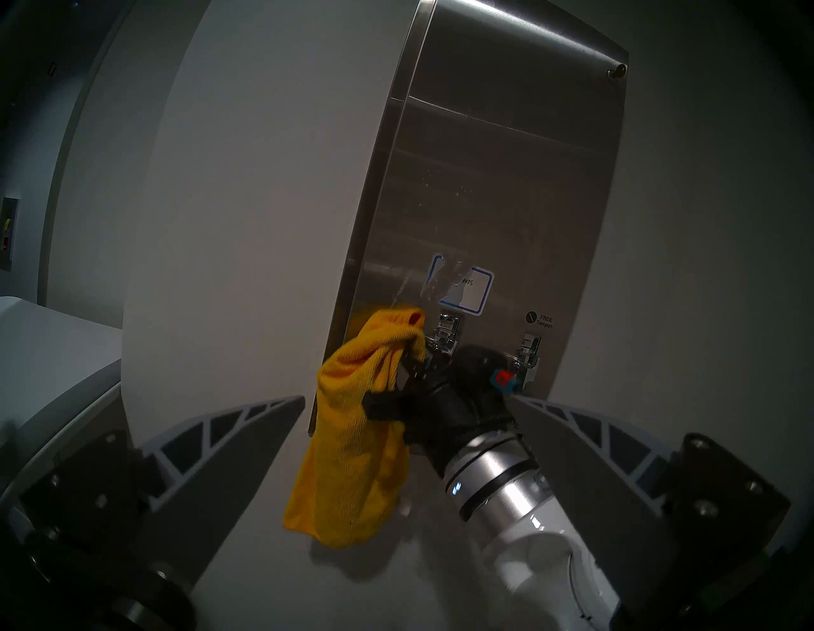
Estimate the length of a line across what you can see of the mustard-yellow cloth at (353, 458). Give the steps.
Real span ~ 26.5 cm
Edges: (333, 546), (389, 309)
Span in the image = sqrt((389 - 333)**2 + (546 - 309)**2) = 244 px
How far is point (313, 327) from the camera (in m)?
0.40
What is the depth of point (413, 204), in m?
0.35
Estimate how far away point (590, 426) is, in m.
0.08
